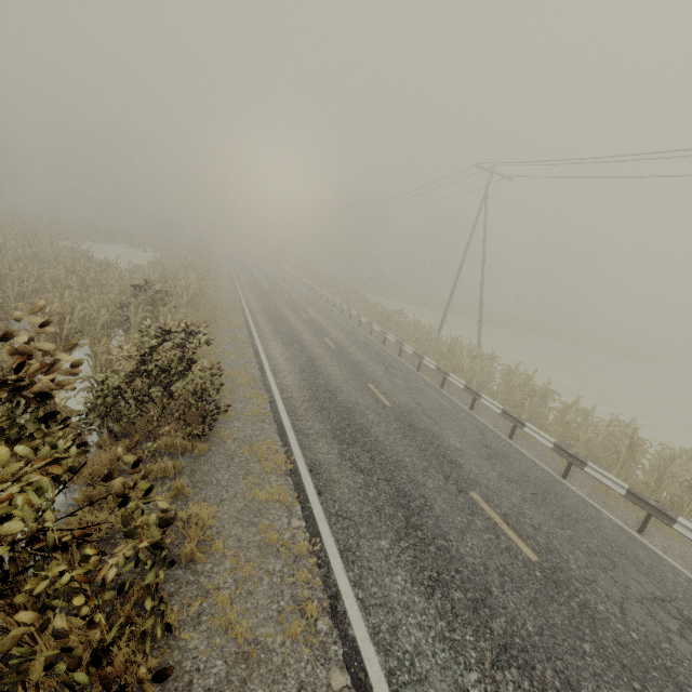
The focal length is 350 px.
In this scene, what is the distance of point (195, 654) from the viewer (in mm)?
3934

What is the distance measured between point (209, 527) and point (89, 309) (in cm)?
928

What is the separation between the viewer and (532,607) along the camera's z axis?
525 centimetres

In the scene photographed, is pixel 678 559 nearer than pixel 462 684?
No

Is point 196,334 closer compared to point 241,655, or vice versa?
point 241,655

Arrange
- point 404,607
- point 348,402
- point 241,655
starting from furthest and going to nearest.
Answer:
point 348,402 > point 404,607 > point 241,655

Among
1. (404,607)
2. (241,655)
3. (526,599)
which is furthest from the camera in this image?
(526,599)

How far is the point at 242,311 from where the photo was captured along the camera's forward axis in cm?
2028

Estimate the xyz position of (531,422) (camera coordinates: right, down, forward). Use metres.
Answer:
(7.32, 3.01, 13.66)

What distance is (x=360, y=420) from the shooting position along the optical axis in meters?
9.94

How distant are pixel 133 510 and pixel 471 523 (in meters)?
6.03

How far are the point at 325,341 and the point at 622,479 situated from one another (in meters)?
12.4

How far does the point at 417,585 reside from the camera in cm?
521

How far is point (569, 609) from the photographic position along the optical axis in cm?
535

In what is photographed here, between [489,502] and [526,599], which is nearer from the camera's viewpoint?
[526,599]

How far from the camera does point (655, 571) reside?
6758 millimetres

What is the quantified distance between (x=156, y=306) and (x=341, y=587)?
12.0m
